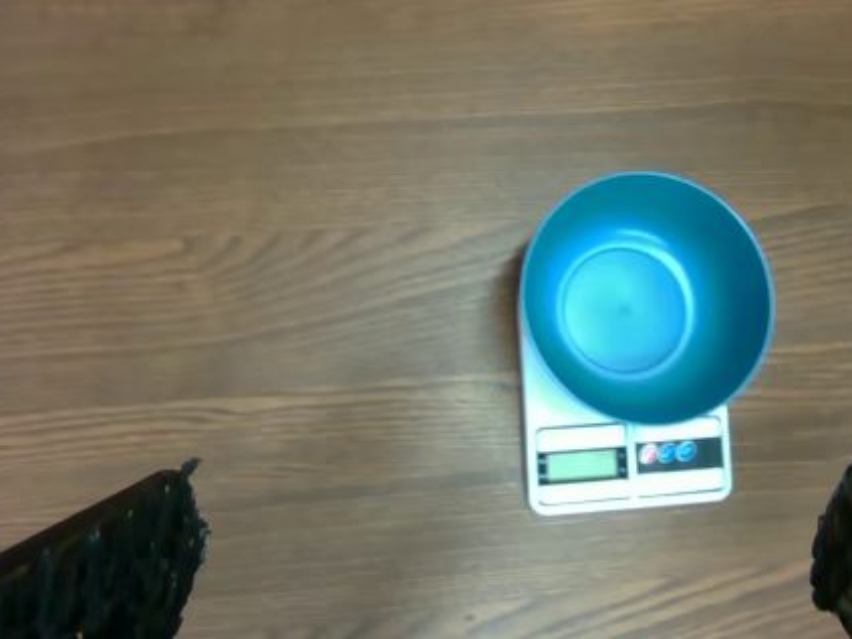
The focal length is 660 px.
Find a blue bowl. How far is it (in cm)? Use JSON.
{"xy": [647, 289], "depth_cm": 48.7}
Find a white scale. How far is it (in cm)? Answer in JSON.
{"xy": [607, 464], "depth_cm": 47.9}
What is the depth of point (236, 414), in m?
0.471
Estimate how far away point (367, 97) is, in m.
0.536
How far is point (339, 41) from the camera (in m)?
0.544
